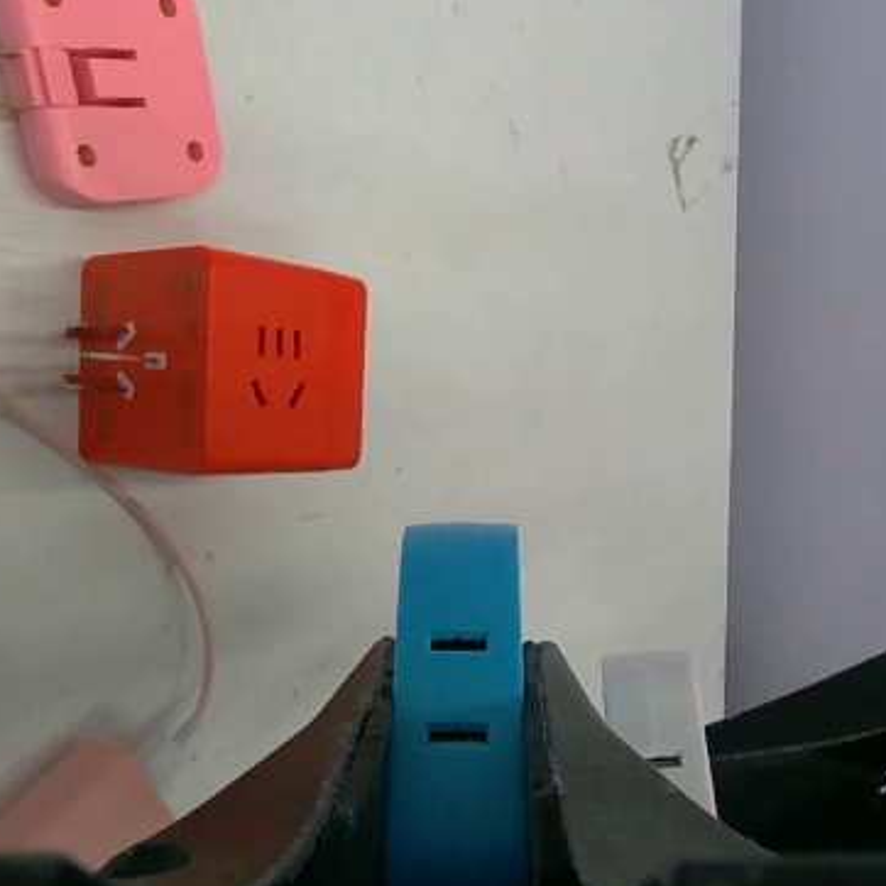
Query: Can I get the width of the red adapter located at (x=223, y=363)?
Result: About 2.2 inches.
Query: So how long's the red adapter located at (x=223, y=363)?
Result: About 3.1 inches.
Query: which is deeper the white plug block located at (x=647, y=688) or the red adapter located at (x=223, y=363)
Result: The red adapter.
